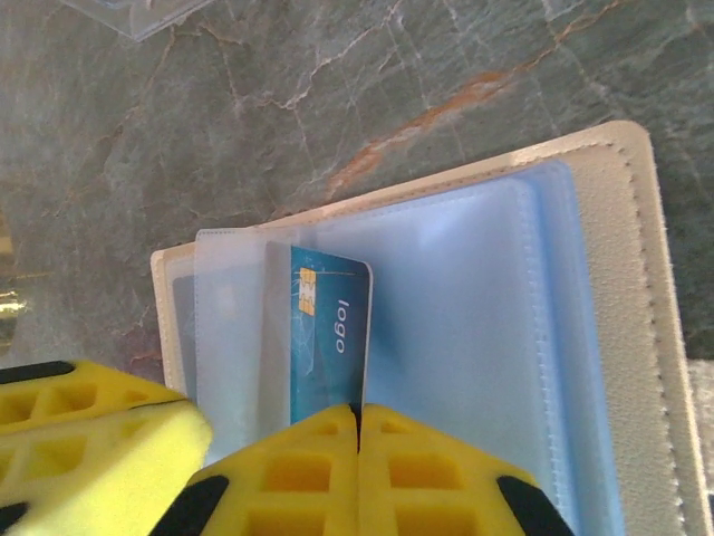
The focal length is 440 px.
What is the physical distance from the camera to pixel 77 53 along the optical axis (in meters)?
0.219

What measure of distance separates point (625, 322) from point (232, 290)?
0.366 feet

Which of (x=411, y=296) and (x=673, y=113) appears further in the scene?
(x=411, y=296)

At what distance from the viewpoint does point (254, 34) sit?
0.443 feet

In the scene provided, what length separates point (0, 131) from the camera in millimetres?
307

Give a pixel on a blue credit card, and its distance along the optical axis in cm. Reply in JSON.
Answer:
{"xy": [329, 336], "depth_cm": 10.1}

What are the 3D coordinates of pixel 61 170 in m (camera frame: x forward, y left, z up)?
(0.240, 0.167, 0.052)

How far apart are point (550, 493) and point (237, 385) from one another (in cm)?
9.8

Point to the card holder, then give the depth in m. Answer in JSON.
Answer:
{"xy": [625, 336], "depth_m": 0.076}

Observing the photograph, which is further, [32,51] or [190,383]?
[32,51]

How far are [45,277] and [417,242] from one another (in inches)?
10.50

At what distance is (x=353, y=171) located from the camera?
0.114 meters

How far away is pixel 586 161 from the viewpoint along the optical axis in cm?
7.9

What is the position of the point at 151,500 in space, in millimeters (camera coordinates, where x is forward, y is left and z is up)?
(96, 47, -52)

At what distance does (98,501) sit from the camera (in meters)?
0.086

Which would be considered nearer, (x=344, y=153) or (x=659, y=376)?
(x=659, y=376)

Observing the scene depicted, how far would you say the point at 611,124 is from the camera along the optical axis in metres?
0.076

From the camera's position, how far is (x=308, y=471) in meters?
0.072

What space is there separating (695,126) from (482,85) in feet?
0.128
